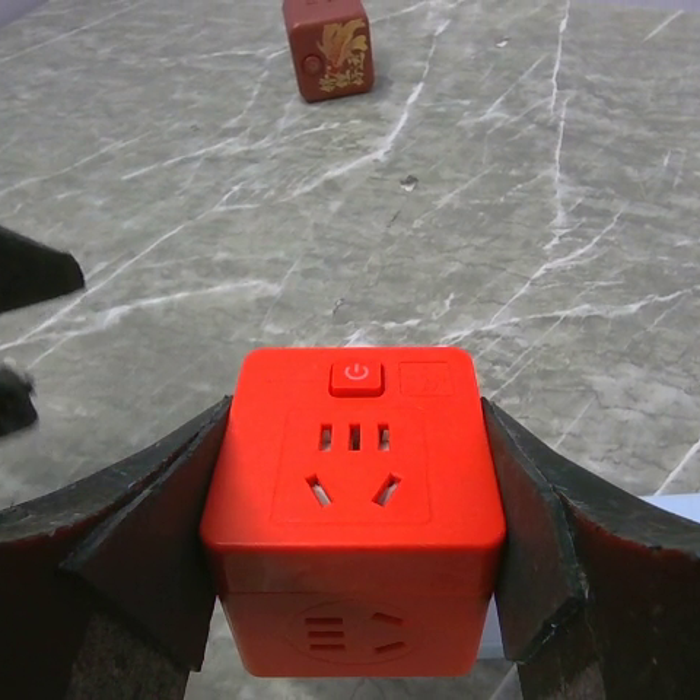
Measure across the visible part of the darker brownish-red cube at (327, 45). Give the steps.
True size ≈ 5.7 cm
Edge pixels: (290, 52), (371, 38)
Size in the image = √((371 - 290)² + (52 - 38)²) = 82 px
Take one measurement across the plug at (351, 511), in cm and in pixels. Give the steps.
True size ≈ 5.7 cm
Edge pixels: (204, 511), (500, 511)
Size in the image = 500 - 204 = 296 px
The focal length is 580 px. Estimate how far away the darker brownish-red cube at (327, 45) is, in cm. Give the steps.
Depth = focal length × true size / size in the image = 580 × 5.7 / 82 = 40.3 cm
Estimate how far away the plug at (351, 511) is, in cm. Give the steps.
Depth = focal length × true size / size in the image = 580 × 5.7 / 296 = 11.2 cm
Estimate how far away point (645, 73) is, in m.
0.410
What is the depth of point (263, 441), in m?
0.124
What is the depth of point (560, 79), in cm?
41.5
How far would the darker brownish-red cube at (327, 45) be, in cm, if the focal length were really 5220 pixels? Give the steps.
Depth = focal length × true size / size in the image = 5220 × 5.7 / 82 = 362.9 cm
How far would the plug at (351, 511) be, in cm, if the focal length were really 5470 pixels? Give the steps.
Depth = focal length × true size / size in the image = 5470 × 5.7 / 296 = 105.3 cm
